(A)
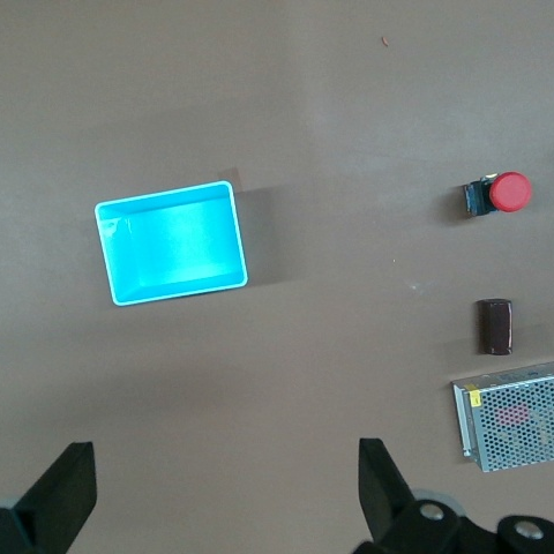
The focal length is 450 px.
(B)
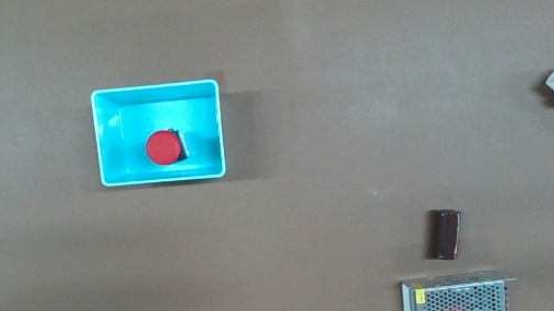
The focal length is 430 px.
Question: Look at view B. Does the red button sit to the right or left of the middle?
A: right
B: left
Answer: B

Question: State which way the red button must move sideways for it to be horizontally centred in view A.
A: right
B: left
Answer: B

